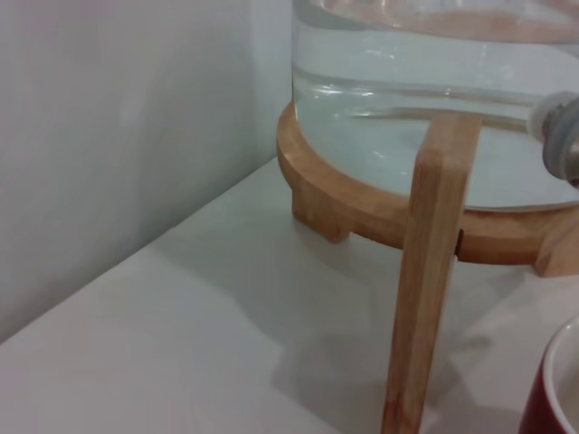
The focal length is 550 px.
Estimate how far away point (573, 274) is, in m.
0.311
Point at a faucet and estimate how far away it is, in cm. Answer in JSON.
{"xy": [564, 135], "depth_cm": 16.7}
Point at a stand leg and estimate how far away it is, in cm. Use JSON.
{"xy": [423, 271], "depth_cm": 16.3}
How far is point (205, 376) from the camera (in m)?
0.259
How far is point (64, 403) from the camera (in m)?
0.248
